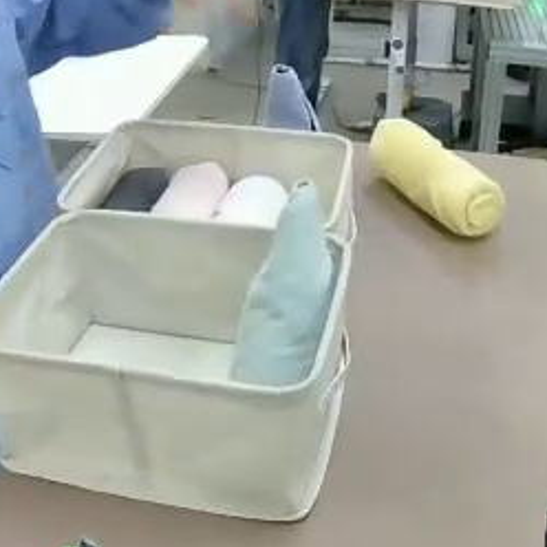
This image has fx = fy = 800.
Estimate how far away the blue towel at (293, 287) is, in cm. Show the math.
Actual size ≈ 6.5 cm
Opposite edges: (254, 278), (331, 297)
Size in pixels = √((331 - 254)² + (297 - 278)²) = 79 px
Distance from the camera = focal length × actual size / size in pixels = 800 × 6.5 / 79 = 65.8 cm
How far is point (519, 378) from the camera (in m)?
0.751
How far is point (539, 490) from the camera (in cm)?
63.6
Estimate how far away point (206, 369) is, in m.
0.764
